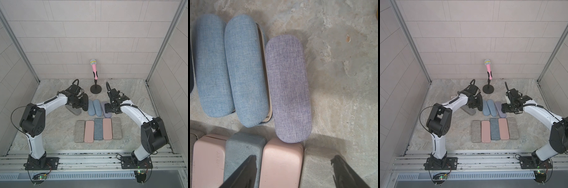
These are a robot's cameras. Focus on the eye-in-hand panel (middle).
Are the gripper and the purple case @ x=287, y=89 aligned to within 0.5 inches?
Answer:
no
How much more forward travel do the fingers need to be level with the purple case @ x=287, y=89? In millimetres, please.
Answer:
85 millimetres from the fingertips.
